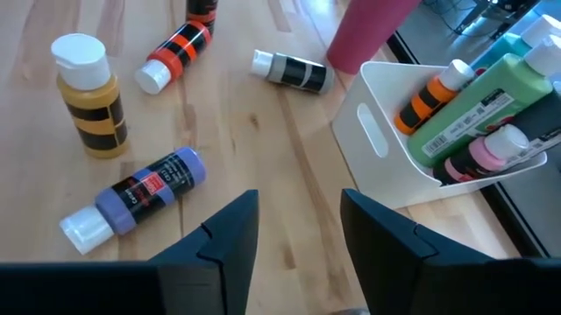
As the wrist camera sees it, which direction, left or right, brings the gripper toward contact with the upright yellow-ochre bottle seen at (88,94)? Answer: left
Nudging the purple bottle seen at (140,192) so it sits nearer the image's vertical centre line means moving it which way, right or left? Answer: right
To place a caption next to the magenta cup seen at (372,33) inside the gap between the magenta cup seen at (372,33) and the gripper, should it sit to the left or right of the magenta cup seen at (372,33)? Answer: left
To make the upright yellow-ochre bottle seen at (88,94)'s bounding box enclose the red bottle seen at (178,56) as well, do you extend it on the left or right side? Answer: right
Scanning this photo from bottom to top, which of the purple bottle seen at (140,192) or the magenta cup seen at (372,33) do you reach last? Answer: the magenta cup
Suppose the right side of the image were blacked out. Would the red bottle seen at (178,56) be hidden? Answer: no
